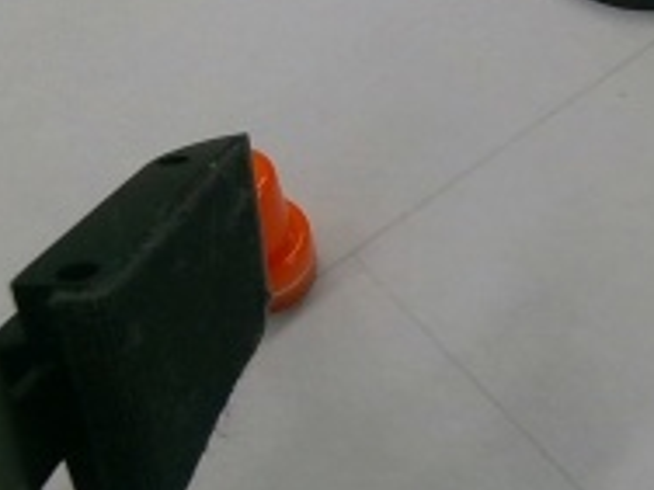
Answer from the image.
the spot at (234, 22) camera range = 0.243 m
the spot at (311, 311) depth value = 0.185 m
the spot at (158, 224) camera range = 0.087 m
